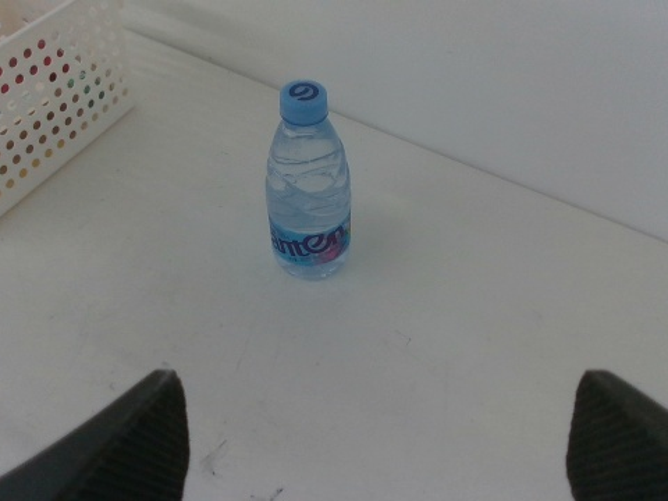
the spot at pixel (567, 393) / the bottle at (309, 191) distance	0.24 m
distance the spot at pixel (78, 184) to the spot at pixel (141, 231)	0.09 m
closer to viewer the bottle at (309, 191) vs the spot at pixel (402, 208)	The bottle at (309, 191)
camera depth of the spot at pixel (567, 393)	0.46 m
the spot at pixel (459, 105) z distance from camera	0.59 m
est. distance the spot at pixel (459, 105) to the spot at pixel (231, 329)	0.29 m
